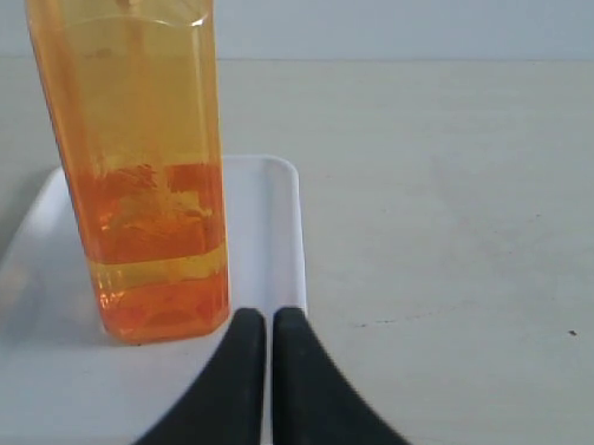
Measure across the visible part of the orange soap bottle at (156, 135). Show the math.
Physical size ≈ 7.1 cm
Opposite edges: (56, 141), (217, 132)
Apparent size = √((217 − 56)² + (141 − 132)²) = 161 px
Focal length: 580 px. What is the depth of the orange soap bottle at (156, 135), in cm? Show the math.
Depth = focal length × physical size ÷ apparent size = 580 × 7.1 ÷ 161 = 25.6 cm
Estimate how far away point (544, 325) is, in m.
0.35
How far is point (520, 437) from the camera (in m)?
0.29
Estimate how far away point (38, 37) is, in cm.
23.3
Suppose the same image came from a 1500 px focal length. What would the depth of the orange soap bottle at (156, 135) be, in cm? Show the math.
Depth = focal length × physical size ÷ apparent size = 1500 × 7.1 ÷ 161 = 66.1 cm
